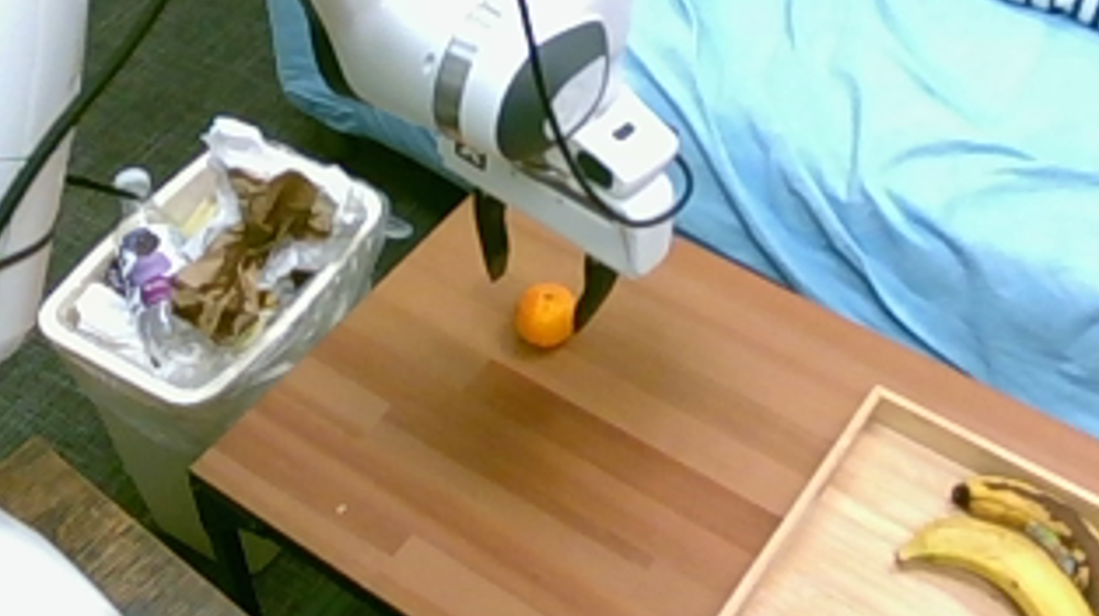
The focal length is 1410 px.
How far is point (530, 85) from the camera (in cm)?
84.7
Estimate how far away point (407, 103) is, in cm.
88.7
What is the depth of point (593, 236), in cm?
103.0
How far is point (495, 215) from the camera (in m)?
1.109
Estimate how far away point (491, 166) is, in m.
1.068
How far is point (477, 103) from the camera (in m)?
0.858
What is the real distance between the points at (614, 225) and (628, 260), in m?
0.028
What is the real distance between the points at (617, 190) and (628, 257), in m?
0.068
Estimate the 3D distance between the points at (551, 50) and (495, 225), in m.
0.283
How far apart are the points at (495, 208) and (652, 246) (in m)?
0.151
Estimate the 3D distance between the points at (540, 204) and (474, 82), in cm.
21.3
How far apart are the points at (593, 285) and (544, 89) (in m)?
0.258
